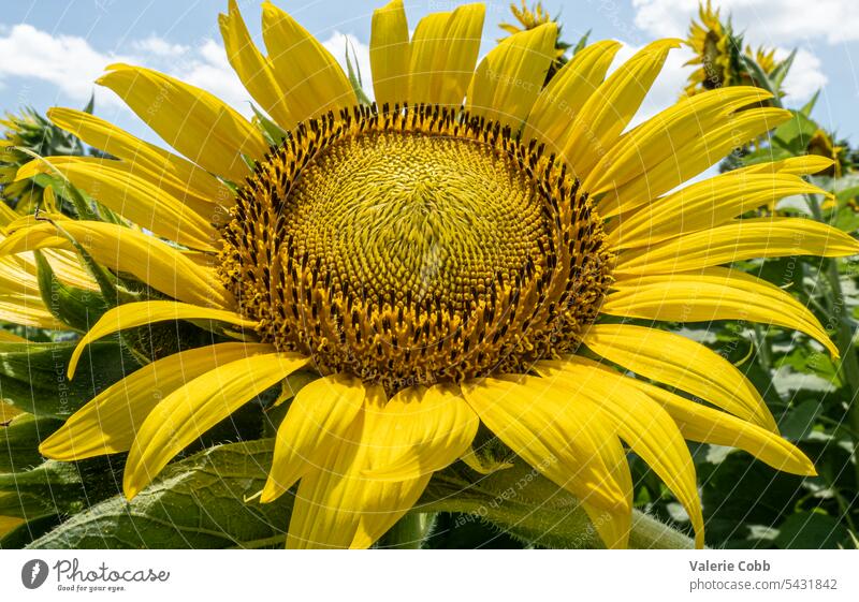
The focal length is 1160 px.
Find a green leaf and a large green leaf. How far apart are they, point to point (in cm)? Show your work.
Green leaf: at (533, 510), depth ≈ 37.5 cm
Large green leaf: at (187, 508), depth ≈ 37.3 cm
Gap in the image plane ≈ 11.1 cm
Depth gap = 37.5 - 37.3 = 0.2 cm
Total distance = √(gap in the image plane² + depth gap²) = √(11.1² + 0.2²) = 11.1 cm
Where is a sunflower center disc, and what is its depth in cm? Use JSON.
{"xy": [413, 249], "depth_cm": 42.3}
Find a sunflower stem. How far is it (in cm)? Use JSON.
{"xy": [408, 531], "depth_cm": 41.9}
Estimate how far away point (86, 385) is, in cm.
39.4
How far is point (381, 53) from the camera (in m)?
0.471
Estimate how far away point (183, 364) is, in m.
0.385
